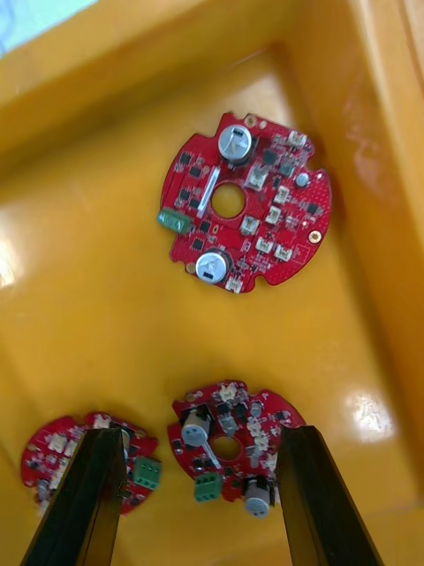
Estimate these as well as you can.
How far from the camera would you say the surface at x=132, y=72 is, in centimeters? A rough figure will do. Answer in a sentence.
The depth is 15 cm.
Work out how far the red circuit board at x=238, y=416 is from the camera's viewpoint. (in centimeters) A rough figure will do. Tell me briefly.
Roughly 21 cm from the viewpoint.
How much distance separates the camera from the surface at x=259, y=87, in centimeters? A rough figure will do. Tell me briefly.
Somewhere near 18 cm.
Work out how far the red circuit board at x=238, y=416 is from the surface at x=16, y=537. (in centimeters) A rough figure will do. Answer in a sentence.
It's about 17 cm.
